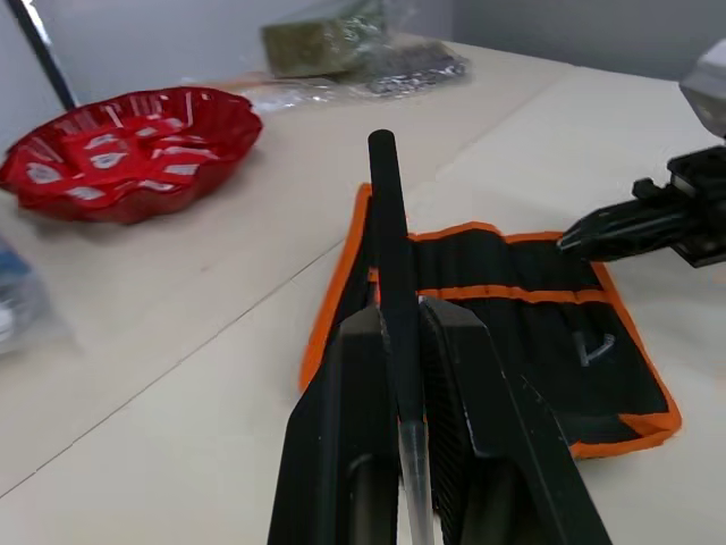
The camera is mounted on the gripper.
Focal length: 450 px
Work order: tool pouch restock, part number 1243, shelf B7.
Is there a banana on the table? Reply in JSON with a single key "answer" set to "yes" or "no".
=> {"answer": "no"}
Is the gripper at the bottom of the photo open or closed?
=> Closed on a thin tool
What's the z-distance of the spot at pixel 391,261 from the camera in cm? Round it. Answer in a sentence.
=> From the viewpoint of this photo, the spot at pixel 391,261 is 10 centimeters away.
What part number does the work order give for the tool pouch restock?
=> The work order gives part number 1243.
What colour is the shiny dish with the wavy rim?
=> The shiny dish is red.
